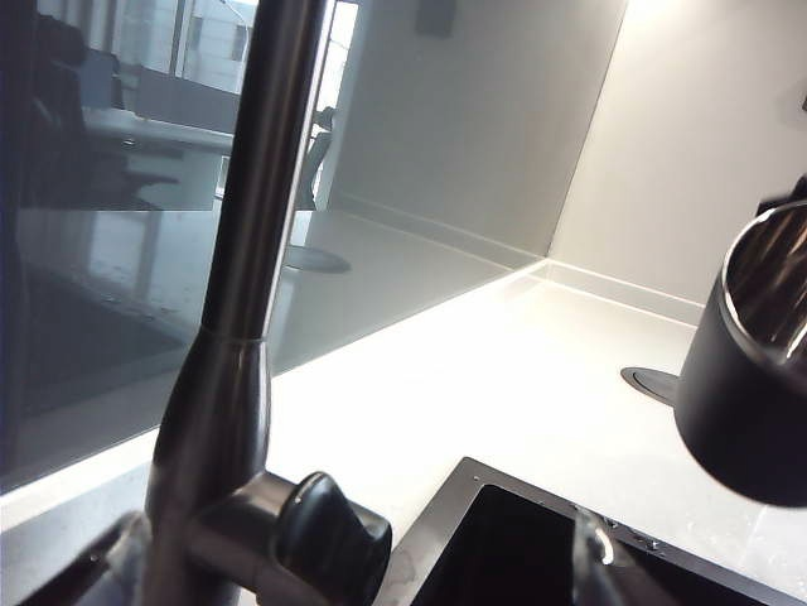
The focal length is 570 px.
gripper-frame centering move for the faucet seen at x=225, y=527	Left: 57 millimeters and down: 84 millimeters.
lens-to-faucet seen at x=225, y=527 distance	198 millimeters.
